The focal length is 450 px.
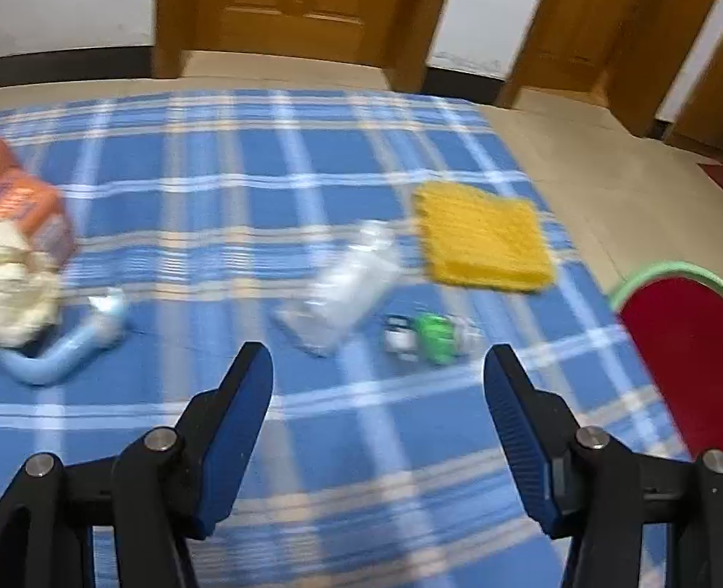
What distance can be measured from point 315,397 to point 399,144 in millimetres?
215

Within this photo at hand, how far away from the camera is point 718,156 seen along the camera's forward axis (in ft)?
6.791

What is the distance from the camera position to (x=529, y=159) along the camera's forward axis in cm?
144.3

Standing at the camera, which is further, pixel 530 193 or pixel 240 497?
pixel 530 193

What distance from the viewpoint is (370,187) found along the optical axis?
11.58 inches

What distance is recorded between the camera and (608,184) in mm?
1482

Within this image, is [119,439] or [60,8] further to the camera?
[60,8]

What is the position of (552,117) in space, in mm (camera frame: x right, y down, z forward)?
(843, -760, 1718)

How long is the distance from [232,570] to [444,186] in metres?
0.253

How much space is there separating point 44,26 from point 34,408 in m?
1.576

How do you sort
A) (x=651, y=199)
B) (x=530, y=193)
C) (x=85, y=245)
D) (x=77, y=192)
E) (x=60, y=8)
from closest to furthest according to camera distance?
(x=85, y=245) → (x=77, y=192) → (x=530, y=193) → (x=60, y=8) → (x=651, y=199)

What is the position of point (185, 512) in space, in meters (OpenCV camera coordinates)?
(-0.030, 0.039, 0.066)

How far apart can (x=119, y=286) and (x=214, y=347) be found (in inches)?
2.50

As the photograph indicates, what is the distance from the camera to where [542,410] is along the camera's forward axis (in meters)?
0.087

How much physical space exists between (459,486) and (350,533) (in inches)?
2.10

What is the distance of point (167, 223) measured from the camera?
0.793 ft

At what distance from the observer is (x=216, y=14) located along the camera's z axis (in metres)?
1.352

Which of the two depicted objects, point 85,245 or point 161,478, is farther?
point 85,245

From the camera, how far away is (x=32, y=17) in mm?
972

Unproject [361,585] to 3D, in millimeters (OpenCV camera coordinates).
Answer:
(-2, 119, 153)

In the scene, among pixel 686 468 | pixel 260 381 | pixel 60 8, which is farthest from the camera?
pixel 60 8

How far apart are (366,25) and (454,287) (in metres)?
1.600

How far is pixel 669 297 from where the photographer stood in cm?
35.5
